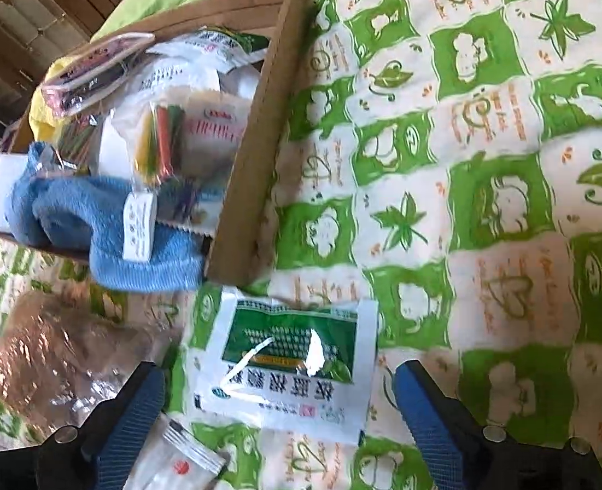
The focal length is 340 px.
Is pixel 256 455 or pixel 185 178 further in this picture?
pixel 185 178

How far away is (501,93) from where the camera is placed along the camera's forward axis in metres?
0.112

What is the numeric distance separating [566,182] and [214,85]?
188 millimetres

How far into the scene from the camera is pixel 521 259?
10.4 centimetres

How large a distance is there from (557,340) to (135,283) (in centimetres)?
17.5

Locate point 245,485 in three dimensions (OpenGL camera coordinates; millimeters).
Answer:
(-26, -118, -136)

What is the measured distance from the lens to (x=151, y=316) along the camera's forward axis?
178 millimetres

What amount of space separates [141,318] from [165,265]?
0.052 metres

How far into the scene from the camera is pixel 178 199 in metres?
0.168

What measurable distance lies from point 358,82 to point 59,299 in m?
0.244

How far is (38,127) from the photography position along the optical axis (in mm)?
231

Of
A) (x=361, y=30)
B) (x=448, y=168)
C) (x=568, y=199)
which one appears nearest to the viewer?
(x=568, y=199)

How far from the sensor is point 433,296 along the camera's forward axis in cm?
13.1

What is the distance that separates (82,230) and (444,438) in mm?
208

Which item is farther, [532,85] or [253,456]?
[253,456]

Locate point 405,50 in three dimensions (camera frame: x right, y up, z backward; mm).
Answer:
(53, 98, -145)

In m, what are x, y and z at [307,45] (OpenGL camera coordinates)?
(0.006, 0.129, -0.193)

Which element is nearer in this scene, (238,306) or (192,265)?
(192,265)

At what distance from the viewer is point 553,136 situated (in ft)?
0.318

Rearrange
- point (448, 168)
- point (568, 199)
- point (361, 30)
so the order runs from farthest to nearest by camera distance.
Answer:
point (361, 30) → point (448, 168) → point (568, 199)

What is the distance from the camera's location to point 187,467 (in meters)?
0.144

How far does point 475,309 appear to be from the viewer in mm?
114
